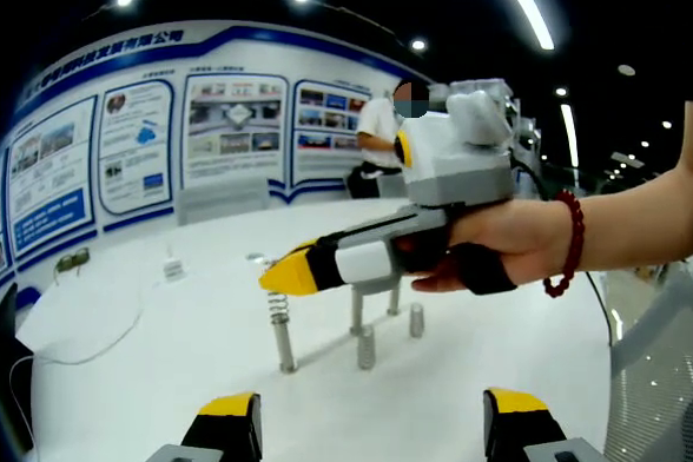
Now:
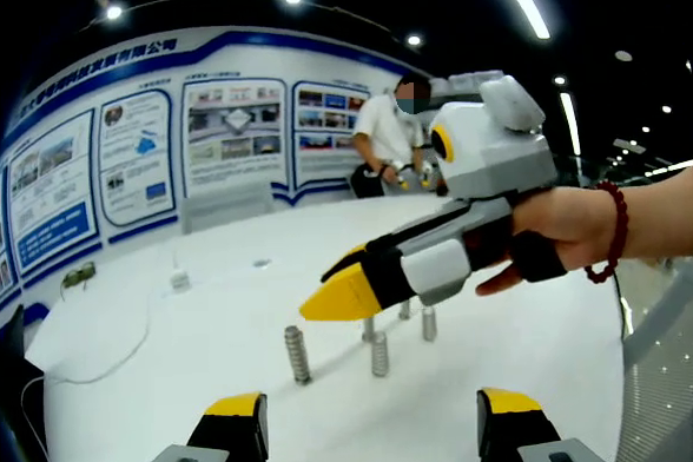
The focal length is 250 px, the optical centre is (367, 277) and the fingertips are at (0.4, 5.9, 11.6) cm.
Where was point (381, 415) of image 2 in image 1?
[367, 407]
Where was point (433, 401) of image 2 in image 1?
[418, 395]
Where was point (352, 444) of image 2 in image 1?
[341, 436]
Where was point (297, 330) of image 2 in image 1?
[283, 318]
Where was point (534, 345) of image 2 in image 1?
[522, 347]
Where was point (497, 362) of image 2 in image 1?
[485, 361]
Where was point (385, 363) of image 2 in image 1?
[371, 356]
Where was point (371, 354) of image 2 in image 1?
[358, 347]
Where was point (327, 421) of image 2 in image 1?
[312, 410]
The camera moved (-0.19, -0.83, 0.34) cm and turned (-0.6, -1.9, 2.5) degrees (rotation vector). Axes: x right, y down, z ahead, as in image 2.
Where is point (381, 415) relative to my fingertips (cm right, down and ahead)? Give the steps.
Same point in image 1: (367, 407)
Lens distortion: too large to triangulate
Depth by eye: about 17.6 cm
Right of the camera: about 1.1 cm
Down from the camera: about 10.9 cm
From the fingertips = (right, down, depth) - fingertips = (1.1, 10.9, 17.6) - (0.4, 5.9, 11.6) = (0.7, 5.0, 6.0) cm
Between the fingers? no
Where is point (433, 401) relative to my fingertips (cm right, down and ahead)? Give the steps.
Same point in image 1: (418, 395)
Lens distortion: too large to triangulate
Depth by eye: about 18.5 cm
Right of the camera: about 5.5 cm
Down from the camera: about 10.3 cm
From the fingertips = (right, down, depth) - fingertips = (5.5, 10.3, 18.5) - (0.4, 5.9, 11.6) = (5.1, 4.4, 6.9) cm
Between the fingers? no
